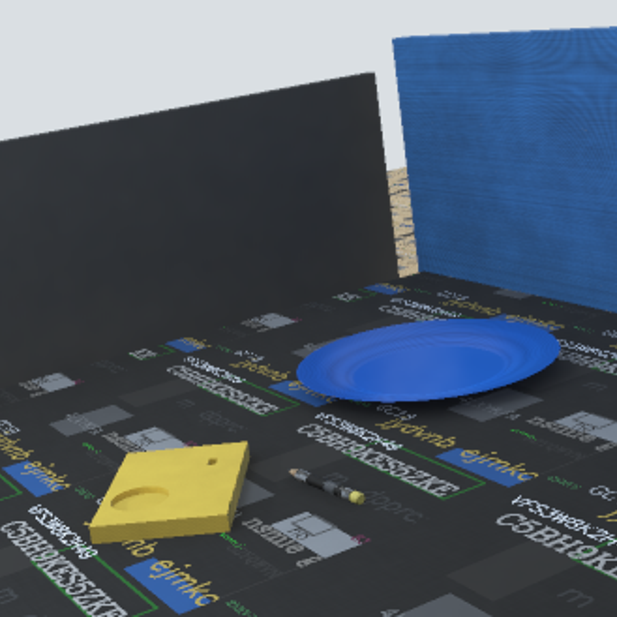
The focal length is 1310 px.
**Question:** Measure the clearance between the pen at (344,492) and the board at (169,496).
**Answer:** roughly 3.6 centimeters

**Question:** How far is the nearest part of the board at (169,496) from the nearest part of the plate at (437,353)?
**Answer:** roughly 10.9 centimeters

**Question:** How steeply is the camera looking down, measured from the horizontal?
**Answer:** roughly 15 degrees

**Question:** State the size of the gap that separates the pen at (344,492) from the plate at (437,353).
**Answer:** roughly 12.8 centimeters

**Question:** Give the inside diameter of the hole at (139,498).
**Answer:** roughly 4.6 centimeters

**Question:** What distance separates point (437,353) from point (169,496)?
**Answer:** roughly 38.9 centimeters

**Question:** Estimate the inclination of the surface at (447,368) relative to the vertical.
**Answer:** roughly 90 degrees

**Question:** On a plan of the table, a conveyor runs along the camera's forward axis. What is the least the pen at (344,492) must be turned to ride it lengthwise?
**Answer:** roughly 35 degrees

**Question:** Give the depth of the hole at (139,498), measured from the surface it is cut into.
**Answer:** roughly 0.6 centimeters

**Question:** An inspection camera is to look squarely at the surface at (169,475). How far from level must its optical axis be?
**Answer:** roughly 90 degrees

